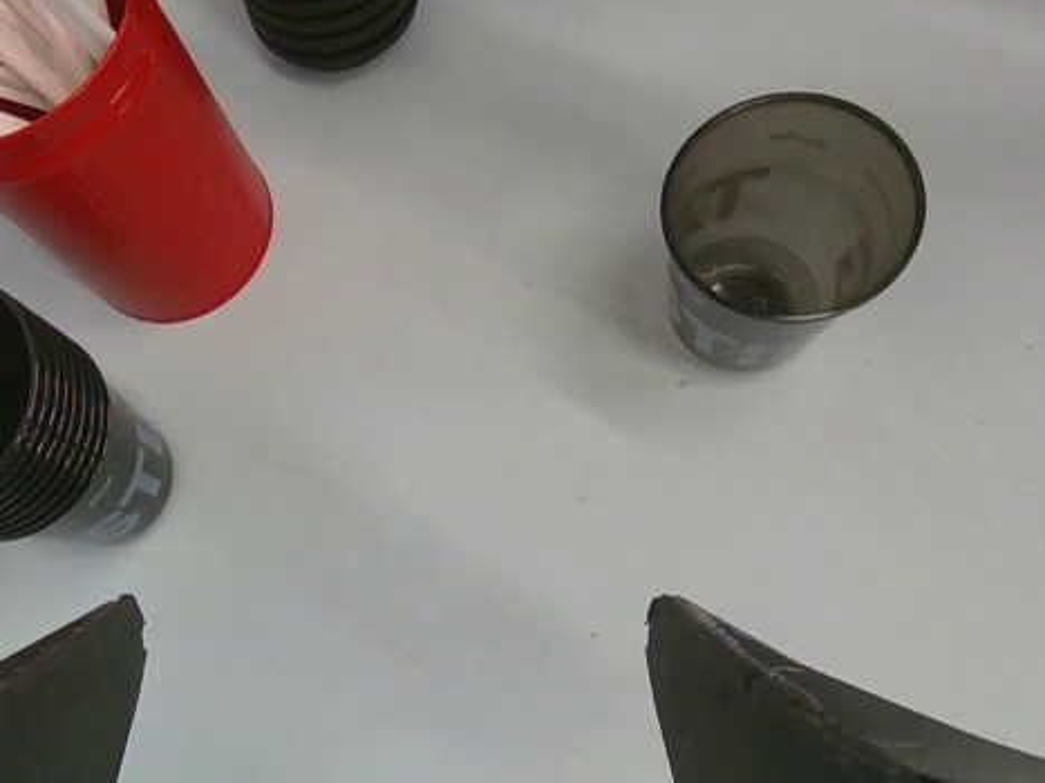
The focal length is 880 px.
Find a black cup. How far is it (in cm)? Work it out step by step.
Location: (327, 23)
Opposite edges: (251, 24), (408, 24)
Size in pixels = 408 - 251 = 157 px
Real size ≈ 7.7 cm
Depth = focal length × real size / size in pixels = 880 × 7.7 / 157 = 43.2 cm
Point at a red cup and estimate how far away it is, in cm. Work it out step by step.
Location: (133, 180)
Opposite edges: (47, 247), (213, 97)
Size in pixels = √((213 - 47)² + (247 - 97)²) = 224 px
Real size ≈ 9.5 cm
Depth = focal length × real size / size in pixels = 880 × 9.5 / 224 = 37.3 cm
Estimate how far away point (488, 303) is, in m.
0.418
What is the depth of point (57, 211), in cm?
34.3
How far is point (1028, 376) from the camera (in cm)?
37.0
